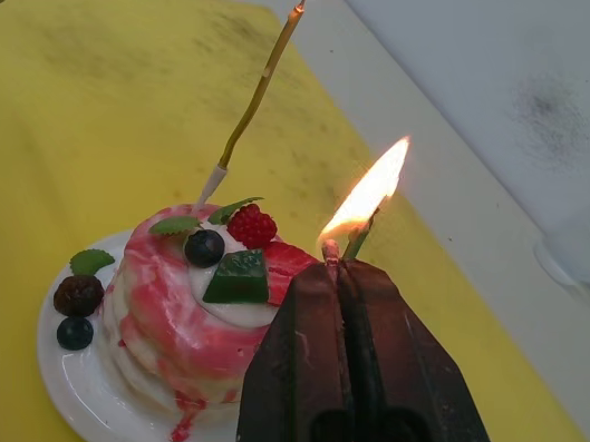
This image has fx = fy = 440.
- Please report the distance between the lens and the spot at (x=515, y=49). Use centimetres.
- That's 63.6 centimetres.
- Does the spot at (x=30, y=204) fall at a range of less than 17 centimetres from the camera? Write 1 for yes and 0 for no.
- 0
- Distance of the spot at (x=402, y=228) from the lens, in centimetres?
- The camera is 39.9 centimetres from the spot at (x=402, y=228).
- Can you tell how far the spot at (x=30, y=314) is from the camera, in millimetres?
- 196 millimetres, roughly.
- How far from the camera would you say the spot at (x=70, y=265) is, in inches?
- 8.1 inches or so.
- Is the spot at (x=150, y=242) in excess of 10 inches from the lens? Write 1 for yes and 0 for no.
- 0
